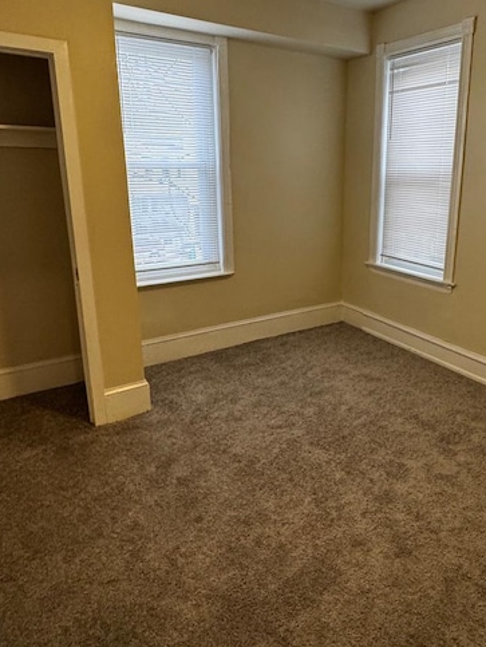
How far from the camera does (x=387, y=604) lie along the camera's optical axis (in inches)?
62.8

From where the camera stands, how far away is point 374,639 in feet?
4.90

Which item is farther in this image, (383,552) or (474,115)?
(474,115)

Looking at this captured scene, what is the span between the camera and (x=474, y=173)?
2.71 metres

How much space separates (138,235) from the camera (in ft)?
10.8

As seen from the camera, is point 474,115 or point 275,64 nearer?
point 474,115

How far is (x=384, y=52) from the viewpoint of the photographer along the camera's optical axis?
10.3ft

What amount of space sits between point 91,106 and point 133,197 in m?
0.89

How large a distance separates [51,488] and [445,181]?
9.61 feet

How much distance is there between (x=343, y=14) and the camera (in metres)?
3.12

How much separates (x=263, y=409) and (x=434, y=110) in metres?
2.36

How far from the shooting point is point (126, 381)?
9.36 ft

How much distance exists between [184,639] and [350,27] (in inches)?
147

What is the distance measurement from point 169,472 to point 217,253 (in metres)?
1.77

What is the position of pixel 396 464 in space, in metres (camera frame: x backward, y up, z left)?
(-2.27, -0.69, -0.79)

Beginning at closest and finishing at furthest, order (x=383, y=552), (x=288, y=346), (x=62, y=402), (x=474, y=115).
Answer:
(x=383, y=552) < (x=474, y=115) < (x=62, y=402) < (x=288, y=346)

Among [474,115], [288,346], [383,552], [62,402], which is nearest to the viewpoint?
[383,552]

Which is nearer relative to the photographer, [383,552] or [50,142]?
[383,552]

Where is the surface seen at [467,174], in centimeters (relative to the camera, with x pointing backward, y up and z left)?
(-275, 100, -151)

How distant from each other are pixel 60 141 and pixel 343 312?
9.10ft

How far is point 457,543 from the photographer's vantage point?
1.79 metres

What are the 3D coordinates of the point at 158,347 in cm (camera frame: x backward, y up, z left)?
(-354, -15, 59)

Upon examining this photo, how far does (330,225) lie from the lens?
395cm
